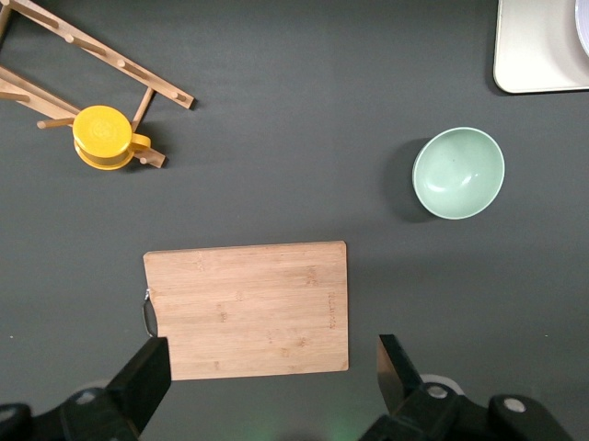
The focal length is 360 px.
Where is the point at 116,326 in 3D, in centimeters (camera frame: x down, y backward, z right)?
(17.9, -62.0, -31.7)

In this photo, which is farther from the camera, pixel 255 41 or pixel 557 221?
pixel 557 221

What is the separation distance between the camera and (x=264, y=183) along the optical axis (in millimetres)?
569

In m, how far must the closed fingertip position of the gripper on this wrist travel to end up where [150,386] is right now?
0.055

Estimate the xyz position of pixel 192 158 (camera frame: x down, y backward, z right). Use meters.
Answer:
(-0.103, -0.557, -0.163)

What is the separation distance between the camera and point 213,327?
611mm

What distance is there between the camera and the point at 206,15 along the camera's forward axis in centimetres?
51.0

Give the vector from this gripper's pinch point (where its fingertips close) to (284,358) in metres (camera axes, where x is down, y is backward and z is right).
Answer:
(0.175, -0.463, -0.012)

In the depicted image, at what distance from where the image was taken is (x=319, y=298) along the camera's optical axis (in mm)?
601

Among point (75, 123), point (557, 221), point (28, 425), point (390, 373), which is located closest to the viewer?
point (28, 425)

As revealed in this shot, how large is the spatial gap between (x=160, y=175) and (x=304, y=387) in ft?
1.481

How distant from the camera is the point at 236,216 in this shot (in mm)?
580

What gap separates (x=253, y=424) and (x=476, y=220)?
550 millimetres

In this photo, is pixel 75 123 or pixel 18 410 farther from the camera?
pixel 75 123

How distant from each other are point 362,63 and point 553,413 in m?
0.738

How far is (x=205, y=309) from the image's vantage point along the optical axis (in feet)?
1.976

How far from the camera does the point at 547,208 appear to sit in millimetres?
587

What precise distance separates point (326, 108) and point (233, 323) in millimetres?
385

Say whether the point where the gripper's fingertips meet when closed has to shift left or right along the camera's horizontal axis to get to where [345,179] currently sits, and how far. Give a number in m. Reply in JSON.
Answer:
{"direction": "right", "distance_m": 0.087}

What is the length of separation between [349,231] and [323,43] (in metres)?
0.290

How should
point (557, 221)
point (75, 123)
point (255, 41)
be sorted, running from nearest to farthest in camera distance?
1. point (75, 123)
2. point (255, 41)
3. point (557, 221)

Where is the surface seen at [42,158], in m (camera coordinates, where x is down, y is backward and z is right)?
(-0.103, -0.552, -0.397)

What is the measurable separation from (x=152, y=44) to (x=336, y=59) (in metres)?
0.271

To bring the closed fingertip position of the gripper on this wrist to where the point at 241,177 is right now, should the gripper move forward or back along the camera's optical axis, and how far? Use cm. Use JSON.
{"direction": "forward", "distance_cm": 40.2}

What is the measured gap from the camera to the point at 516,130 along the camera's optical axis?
558mm

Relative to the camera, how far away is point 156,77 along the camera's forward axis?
1.645ft

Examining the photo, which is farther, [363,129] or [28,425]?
[363,129]
